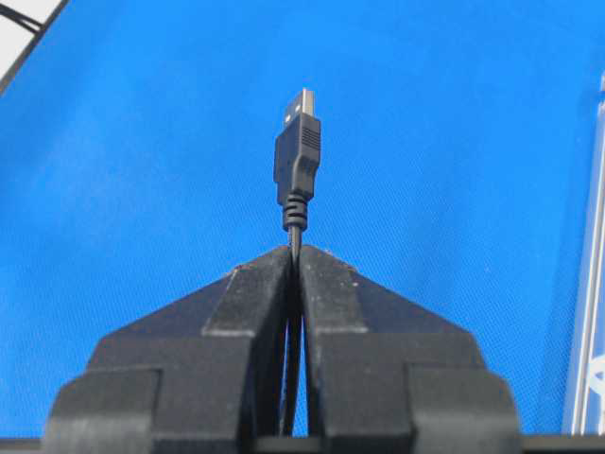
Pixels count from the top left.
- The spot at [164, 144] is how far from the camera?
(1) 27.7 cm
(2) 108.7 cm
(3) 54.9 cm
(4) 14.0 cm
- 1
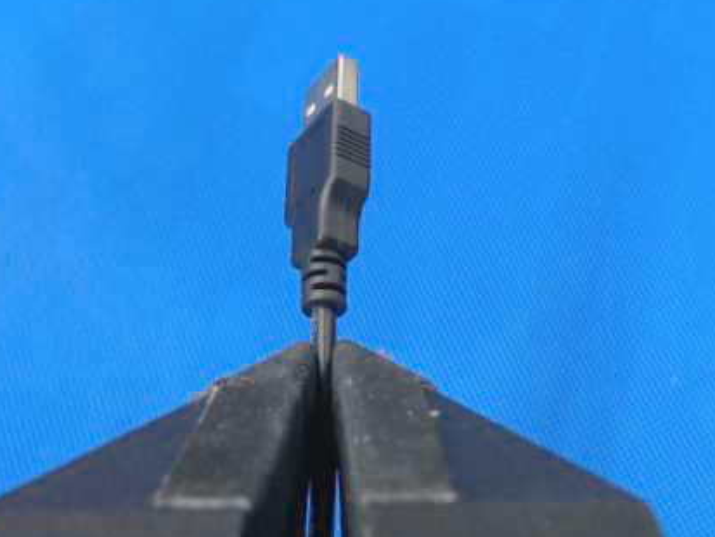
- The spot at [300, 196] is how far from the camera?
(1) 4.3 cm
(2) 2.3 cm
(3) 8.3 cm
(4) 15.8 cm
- 4
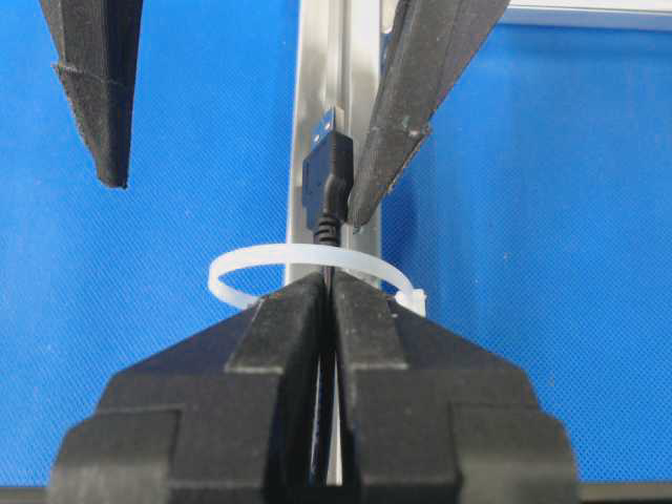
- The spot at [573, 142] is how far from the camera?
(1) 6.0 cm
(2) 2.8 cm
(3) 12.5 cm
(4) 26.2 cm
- 4
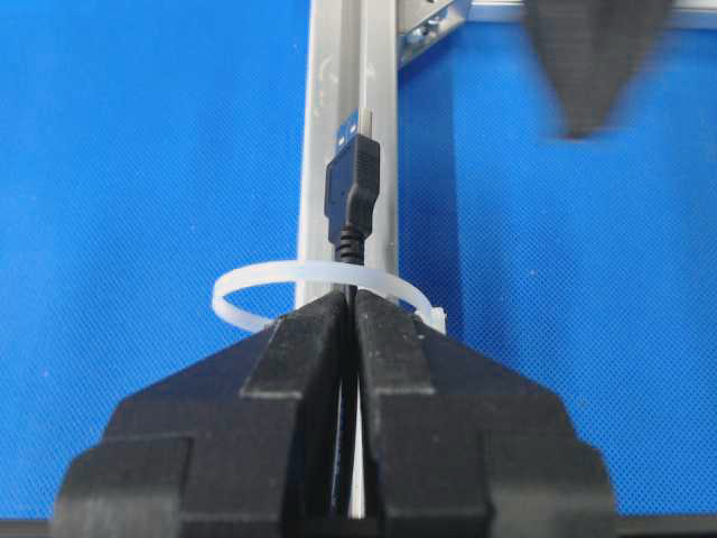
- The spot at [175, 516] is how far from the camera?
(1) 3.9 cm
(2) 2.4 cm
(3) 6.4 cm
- 3
